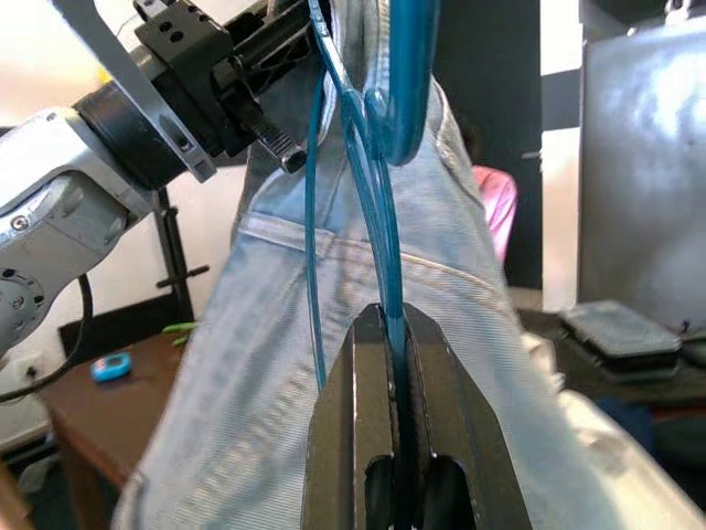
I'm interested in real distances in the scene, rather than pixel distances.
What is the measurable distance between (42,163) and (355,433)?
7.17 inches

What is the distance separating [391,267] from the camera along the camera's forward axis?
0.304 ft

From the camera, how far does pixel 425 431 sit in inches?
2.65

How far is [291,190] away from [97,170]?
8.3 centimetres

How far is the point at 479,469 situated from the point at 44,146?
202 millimetres

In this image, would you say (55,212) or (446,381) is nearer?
(446,381)

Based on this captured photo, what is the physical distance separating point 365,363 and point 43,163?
0.173 metres

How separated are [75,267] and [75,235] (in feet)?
0.054

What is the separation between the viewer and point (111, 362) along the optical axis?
2.822ft

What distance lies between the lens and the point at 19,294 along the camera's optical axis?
0.627 feet

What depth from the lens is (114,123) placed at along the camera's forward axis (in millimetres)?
192

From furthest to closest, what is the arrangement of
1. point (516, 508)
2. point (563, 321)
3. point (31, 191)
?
point (563, 321), point (31, 191), point (516, 508)

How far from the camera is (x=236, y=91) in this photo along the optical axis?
201 mm

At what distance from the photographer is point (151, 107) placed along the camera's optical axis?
18.1 centimetres

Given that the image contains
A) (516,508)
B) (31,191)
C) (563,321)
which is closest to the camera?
(516,508)

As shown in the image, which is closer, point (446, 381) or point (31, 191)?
point (446, 381)

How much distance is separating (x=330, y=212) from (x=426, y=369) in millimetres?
125

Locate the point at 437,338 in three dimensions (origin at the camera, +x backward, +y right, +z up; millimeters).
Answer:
(-85, 16, -15)

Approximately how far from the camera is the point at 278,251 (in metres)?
0.203

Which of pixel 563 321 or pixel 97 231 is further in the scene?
pixel 563 321

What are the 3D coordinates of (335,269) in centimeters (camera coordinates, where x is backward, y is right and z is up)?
(-18.7, -0.7, -0.4)

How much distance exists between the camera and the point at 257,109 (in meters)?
0.203

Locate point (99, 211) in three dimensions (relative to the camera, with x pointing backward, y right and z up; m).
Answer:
(-0.201, -0.114, 0.022)
